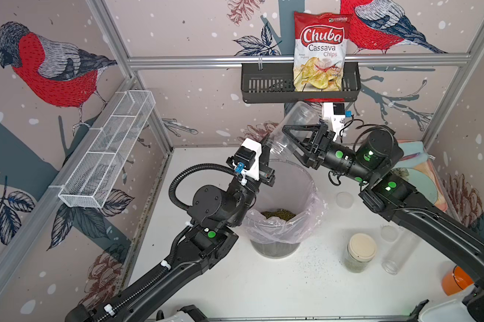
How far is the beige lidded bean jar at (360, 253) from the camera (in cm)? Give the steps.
Physical size ≈ 7.9 cm
Opposite edges: (346, 250), (374, 256)
Size in the image = √((374 - 346)² + (256 - 250)²) = 29 px
Focal length ≈ 270 px
Distance = focal length × physical size / size in the image = 270 × 7.9 / 29 = 73.6 cm
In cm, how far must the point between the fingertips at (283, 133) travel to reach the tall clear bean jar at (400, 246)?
62.7
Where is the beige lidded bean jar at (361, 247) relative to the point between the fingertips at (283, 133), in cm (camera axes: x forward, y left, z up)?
18.9, -22.4, -30.3
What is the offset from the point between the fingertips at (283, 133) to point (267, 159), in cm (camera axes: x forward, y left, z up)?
2.4, 3.6, -5.4
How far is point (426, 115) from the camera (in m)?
1.18
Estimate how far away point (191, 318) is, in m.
0.65
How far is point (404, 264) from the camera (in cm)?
86.8
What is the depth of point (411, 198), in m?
0.51
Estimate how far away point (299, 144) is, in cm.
52.9
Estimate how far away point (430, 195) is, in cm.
103.4
